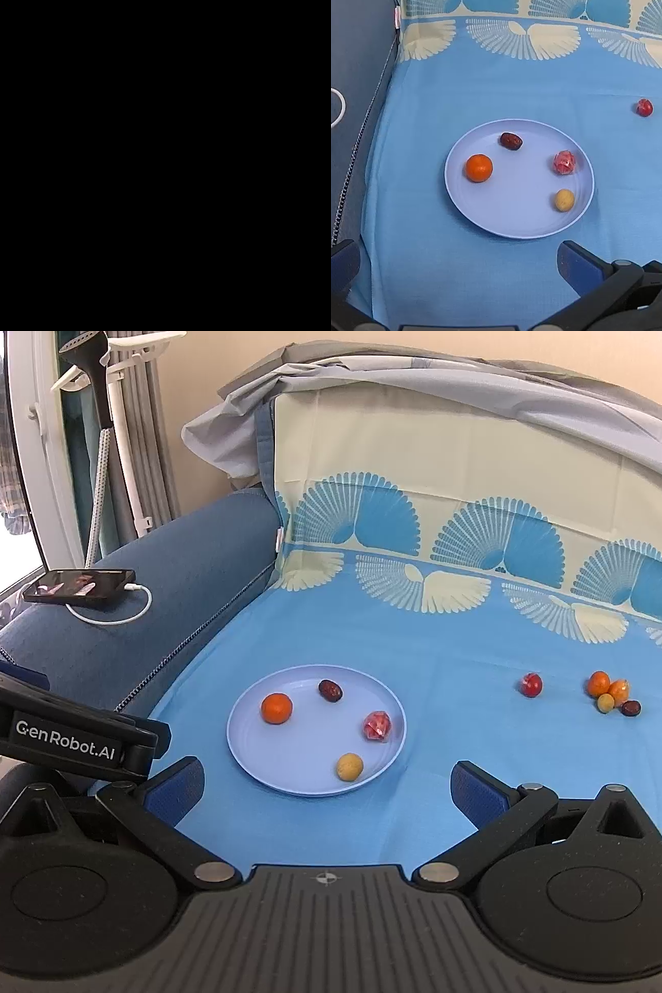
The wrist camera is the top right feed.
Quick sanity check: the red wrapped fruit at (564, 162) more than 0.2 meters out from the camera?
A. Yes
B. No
A.

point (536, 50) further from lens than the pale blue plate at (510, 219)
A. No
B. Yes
B.

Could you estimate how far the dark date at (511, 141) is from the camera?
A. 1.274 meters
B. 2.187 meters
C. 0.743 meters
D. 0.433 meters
D.

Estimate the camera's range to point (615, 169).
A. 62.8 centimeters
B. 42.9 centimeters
B.

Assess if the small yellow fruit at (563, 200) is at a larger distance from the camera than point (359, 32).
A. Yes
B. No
B.

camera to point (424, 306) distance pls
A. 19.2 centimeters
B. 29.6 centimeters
B.

